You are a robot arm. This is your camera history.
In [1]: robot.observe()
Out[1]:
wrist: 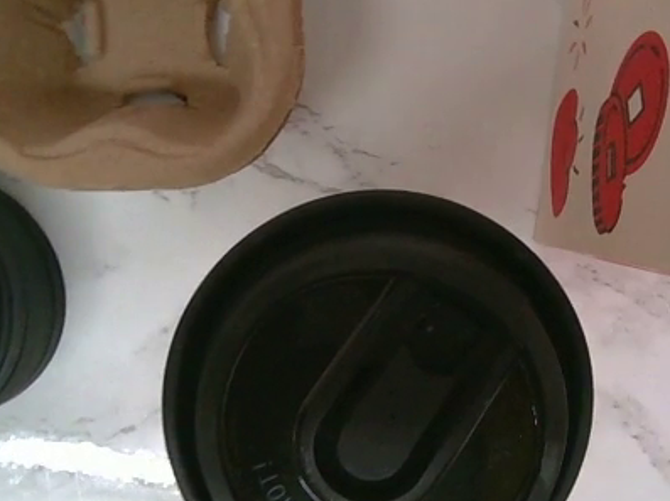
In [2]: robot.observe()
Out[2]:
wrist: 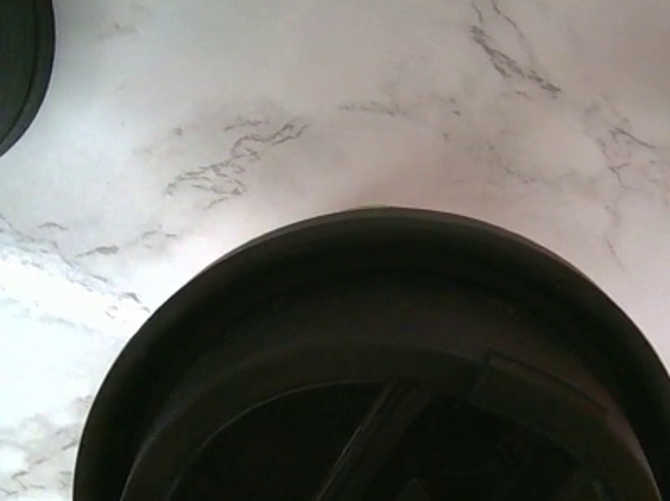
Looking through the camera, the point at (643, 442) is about 9 cm away.
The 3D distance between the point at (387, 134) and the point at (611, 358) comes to 11 cm.
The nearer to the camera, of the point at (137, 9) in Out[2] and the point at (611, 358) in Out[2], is the point at (611, 358) in Out[2].
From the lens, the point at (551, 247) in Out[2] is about 19 cm away.
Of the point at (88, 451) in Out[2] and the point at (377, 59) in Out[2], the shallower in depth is the point at (88, 451) in Out[2].
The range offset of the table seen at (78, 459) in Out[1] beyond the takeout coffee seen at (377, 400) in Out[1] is 13 cm.
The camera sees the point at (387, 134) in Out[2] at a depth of 19 cm.
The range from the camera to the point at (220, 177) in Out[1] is 20 cm.
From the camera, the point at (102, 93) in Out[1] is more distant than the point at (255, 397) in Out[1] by 12 cm.
